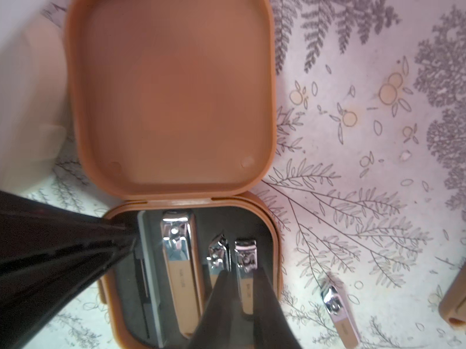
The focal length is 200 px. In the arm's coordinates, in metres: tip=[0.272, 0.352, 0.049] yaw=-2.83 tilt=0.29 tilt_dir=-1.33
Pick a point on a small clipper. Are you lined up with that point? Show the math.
Small clipper: pixel (245, 246)
Going straight down, the gripper lands at: (241, 254)
Error right in the picture: about 0.002 m
Error up in the picture: about 0.004 m
Picture right, in the arm's axes = (cos(yaw), sin(yaw)) = (cos(-2.83), sin(-2.83)) = (-0.952, -0.307)
Picture up, in the arm's axes = (-sin(yaw), cos(yaw)) = (0.307, -0.952)
Move = error right * picture right + error up * picture up = 0.002 * (-0.952, -0.307) + 0.004 * (0.307, -0.952) = (-0.001, -0.004) m
Target = tip + move = (0.272, 0.352) + (-0.001, -0.004) = (0.271, 0.348) m
Distance to move = sqrt((-0.001)^2 + (-0.004)^2) = 0.004 m
Lined up (within 0.02 m)? 0.004 < 0.02, so yes
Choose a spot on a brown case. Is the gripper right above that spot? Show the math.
Brown case: pixel (171, 70)
Going straight down, the gripper lands at: (241, 254)
Error right in the picture: about -0.039 m
Error up in the picture: about 0.099 m
Picture right, in the arm's axes = (cos(yaw), sin(yaw)) = (cos(-2.83), sin(-2.83)) = (-0.952, -0.307)
Picture up, in the arm's axes = (-sin(yaw), cos(yaw)) = (0.307, -0.952)
Move = error right * picture right + error up * picture up = -0.039 * (-0.952, -0.307) + 0.099 * (0.307, -0.952) = (0.068, -0.082) m
Target = tip + move = (0.272, 0.352) + (0.068, -0.082) = (0.340, 0.270) m
Distance to move = sqrt(0.068^2 + (-0.082)^2) = 0.107 m
Lined up (within 0.02 m)? 0.107 >= 0.02, so no
